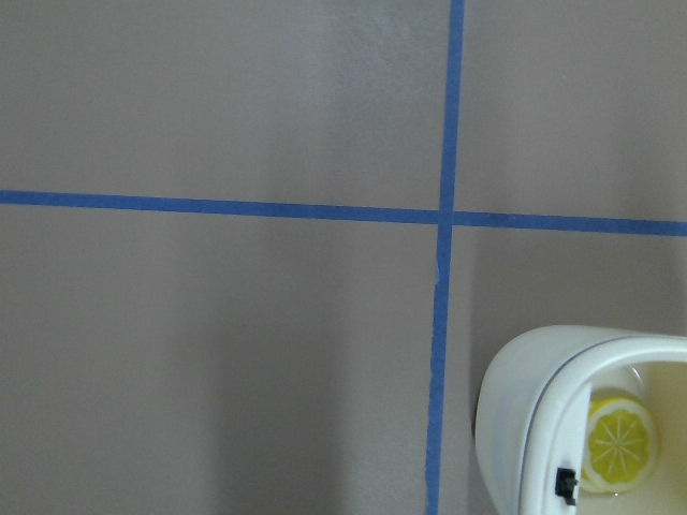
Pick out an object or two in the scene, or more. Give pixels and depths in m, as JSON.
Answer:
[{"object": "lemon", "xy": [619, 440], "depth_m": 0.322}, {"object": "bowl", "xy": [537, 398], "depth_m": 0.217}]

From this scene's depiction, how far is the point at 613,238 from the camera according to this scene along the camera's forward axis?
344 mm

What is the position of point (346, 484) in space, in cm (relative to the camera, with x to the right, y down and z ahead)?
(0.1, 15.9, 34.5)

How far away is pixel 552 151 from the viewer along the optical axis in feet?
1.145

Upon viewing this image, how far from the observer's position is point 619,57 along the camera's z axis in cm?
35.0

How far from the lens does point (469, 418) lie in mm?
343

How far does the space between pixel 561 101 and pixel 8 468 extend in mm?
477

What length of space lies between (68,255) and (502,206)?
31.6 cm

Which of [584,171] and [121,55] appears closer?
[584,171]

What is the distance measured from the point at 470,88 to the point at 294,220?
157mm

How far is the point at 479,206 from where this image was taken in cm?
35.0

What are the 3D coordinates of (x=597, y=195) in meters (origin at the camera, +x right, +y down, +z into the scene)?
(0.176, -0.042, 0.346)

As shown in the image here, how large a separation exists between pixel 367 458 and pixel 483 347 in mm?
112

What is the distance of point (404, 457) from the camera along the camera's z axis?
1.128 ft

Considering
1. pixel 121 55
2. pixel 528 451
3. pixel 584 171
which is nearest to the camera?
pixel 528 451

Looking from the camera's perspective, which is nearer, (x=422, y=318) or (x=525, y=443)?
(x=525, y=443)

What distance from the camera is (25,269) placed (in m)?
0.364

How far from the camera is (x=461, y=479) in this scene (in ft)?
1.119
